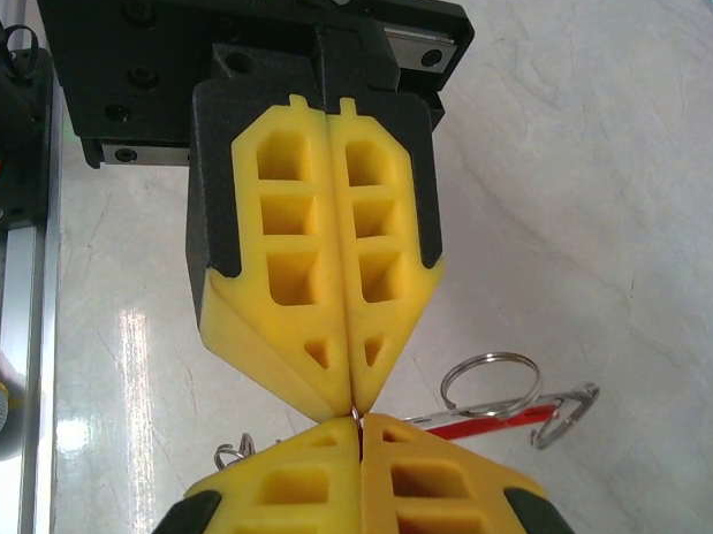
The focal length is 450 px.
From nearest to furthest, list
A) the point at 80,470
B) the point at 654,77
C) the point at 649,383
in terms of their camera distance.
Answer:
1. the point at 80,470
2. the point at 649,383
3. the point at 654,77

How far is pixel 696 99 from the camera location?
461 millimetres

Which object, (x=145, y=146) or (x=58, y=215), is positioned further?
(x=58, y=215)

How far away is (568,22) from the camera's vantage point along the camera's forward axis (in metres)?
0.50

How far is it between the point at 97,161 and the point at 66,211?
29.5 cm

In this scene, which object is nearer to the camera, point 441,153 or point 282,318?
point 282,318

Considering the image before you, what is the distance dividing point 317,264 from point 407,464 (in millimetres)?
39

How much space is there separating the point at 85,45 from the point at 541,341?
338 millimetres

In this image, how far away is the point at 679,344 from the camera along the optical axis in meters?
0.35

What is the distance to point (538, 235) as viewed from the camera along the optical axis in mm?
385

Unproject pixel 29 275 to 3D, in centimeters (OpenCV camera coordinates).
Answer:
(-25.5, 0.7, 34.8)

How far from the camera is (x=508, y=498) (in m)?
0.06

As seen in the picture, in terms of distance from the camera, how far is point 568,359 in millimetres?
340

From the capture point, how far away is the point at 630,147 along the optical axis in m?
0.43

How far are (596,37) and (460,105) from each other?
192 millimetres

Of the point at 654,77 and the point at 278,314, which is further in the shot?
the point at 654,77

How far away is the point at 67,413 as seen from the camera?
30.6cm

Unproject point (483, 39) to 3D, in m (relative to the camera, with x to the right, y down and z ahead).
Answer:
(0.135, -0.243, 0.483)

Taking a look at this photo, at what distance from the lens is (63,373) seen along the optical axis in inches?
12.46

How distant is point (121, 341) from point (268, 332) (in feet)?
0.97

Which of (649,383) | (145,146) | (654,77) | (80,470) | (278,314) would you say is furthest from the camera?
(654,77)

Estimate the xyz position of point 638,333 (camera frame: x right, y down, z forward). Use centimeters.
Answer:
(22.0, 5.2, 35.2)

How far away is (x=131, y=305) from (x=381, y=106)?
0.30m
